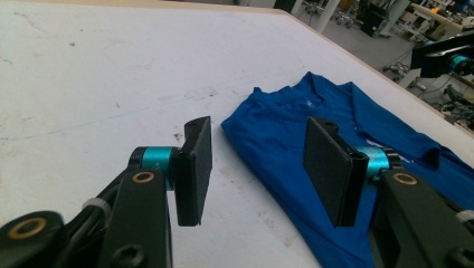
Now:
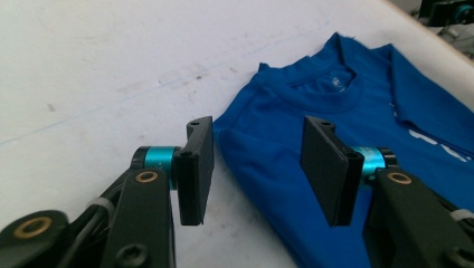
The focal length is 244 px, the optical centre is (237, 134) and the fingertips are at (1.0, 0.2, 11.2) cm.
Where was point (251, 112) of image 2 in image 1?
[248, 117]
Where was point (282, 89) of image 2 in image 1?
[270, 105]
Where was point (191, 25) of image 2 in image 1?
[205, 63]
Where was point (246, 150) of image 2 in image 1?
[246, 140]
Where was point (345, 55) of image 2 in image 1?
[316, 87]
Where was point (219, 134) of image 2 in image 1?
[228, 127]
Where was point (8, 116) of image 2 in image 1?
[93, 108]
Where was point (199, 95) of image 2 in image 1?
[212, 106]
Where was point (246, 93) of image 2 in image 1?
[245, 105]
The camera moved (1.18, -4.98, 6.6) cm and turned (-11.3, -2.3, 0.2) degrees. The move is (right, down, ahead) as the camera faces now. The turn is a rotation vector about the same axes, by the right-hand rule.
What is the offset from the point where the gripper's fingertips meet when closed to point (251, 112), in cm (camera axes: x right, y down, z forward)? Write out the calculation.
In image 1: (248, 117)
Lens distortion: small
With the camera's turn undone = (248, 117) rotated by (11.3, 2.3, -0.2) degrees = (258, 67)
Parallax in y = 67 - 112 = -45 px
Pixels from centre = 67 - 134 = -67 px
Depth = (focal length × move down - pixels from centre × move ahead) / parallax = (244 × (-4.98) - (-67) × 6.6) / (-45) = (-1215.12 - (-442.2)) / (-45) = -772.92 / (-45) = 17.2 cm
Right of the camera = (x - centre x) × depth / focal length = (251 - 237) × 17.2 / 244 = 1.0 cm
Down from the camera = (y - centre y) × depth / focal length = (112 - 134) × 17.2 / 244 = -1.6 cm
Offset = (right, down, depth) - fingertips = (1.0, -1.6, 17.2) - (1.0, 0.2, 11.2) = (0.0, -1.8, 6.0) cm
Between the fingers? no
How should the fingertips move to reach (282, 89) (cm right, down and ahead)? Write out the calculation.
In image 1: (270, 105)
Lens distortion: small
With the camera's turn undone = (270, 105) rotated by (11.3, 2.3, -0.2) degrees = (282, 54)
Parallax in y = 54 - 89 = -35 px
Pixels from centre = 54 - 134 = -80 px
Depth = (focal length × move down - pixels from centre × move ahead) / parallax = (244 × (-4.98) - (-80) × 6.6) / (-35) = (-1215.12 - (-528)) / (-35) = -687.12 / (-35) = 19.6 cm
Right of the camera = (x - centre x) × depth / focal length = (282 - 237) × 19.6 / 244 = 3.6 cm
Down from the camera = (y - centre y) × depth / focal length = (89 - 134) × 19.6 / 244 = -3.6 cm
Offset = (right, down, depth) - fingertips = (3.6, -3.6, 19.6) - (1.0, 0.2, 11.2) = (2.6, -3.8, 8.4) cm
Between the fingers? no
